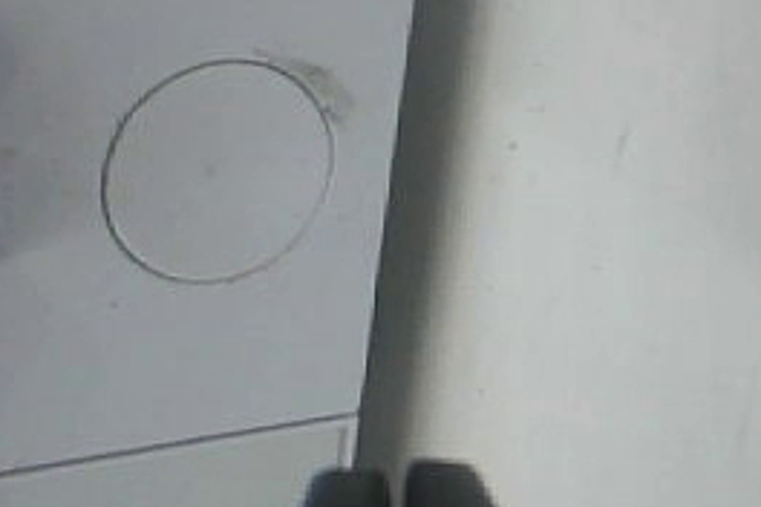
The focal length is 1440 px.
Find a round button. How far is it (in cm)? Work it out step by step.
Location: (214, 171)
Edges: (134, 257), (301, 90)
Apparent span = sqrt((301 - 134)^2 + (257 - 90)^2) = 236 px
Actual span ≈ 3.4 cm
Depth = focal length * actual span / apparent span = 1440 * 3.4 / 236 = 20.7 cm
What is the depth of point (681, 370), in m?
0.18
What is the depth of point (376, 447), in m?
0.27
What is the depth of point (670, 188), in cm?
18.5
